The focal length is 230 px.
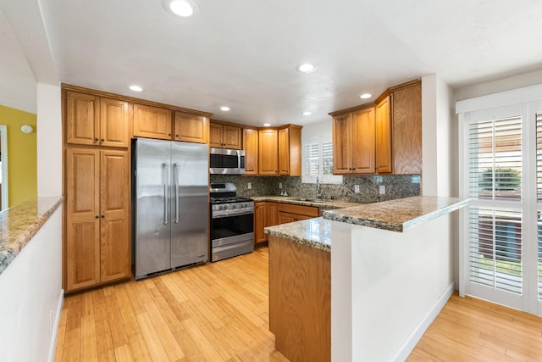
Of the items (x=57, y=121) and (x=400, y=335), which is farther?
(x=57, y=121)

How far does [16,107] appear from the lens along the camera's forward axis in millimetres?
3705

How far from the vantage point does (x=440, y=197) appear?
2.02 meters

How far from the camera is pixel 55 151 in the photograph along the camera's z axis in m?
2.49

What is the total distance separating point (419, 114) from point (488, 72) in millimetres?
703

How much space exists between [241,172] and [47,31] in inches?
118

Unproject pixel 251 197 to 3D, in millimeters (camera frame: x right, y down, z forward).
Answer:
(-415, 335, 4871)

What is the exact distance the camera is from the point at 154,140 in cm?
306

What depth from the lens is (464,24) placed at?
157 centimetres

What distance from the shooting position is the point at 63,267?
8.39ft

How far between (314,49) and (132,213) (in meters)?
2.84

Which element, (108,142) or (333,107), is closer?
(108,142)

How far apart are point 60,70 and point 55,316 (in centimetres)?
220

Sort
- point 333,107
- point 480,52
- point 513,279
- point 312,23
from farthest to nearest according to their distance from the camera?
point 333,107 > point 513,279 > point 480,52 > point 312,23

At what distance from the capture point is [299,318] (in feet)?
5.16

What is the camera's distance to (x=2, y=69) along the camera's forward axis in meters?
2.25

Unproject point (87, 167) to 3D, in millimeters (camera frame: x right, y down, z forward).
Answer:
(-2116, -156, 2697)

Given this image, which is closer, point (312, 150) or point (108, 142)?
point (108, 142)

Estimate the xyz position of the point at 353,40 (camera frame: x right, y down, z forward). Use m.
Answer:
(0.61, -1.04, 1.74)

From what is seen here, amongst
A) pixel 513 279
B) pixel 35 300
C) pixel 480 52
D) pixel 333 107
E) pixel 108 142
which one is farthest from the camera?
pixel 333 107

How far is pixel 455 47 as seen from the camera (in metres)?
1.84

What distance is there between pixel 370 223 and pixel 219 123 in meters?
3.61

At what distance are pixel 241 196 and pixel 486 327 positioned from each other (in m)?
3.82
